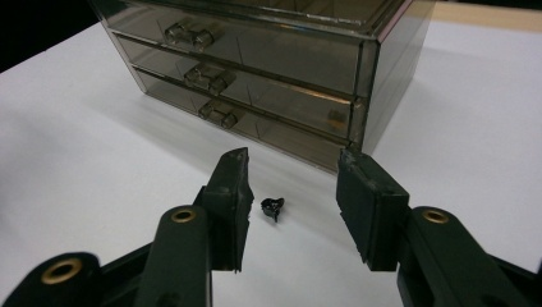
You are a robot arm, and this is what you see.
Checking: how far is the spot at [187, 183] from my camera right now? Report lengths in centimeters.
20.9
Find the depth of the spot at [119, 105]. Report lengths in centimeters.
28.6
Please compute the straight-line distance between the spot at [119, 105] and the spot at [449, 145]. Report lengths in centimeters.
30.1
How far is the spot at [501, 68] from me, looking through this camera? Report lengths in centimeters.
24.3
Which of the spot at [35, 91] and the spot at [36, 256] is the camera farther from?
spot at [35, 91]
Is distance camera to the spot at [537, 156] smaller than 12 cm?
No
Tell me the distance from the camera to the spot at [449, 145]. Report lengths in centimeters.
19.9
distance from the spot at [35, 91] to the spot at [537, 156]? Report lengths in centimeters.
48.3
